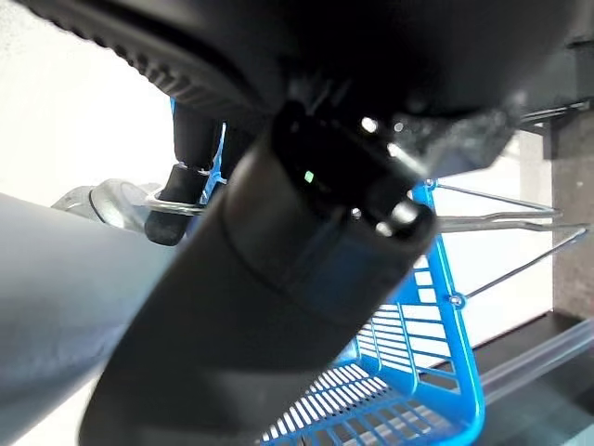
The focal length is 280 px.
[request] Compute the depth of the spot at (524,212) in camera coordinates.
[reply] 72.1 cm
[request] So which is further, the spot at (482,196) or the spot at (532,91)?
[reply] The spot at (482,196)
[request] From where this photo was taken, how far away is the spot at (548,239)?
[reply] 76.8 cm
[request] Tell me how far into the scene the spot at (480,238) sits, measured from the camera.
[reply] 68.6 cm
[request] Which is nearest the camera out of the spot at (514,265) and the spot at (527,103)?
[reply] The spot at (527,103)
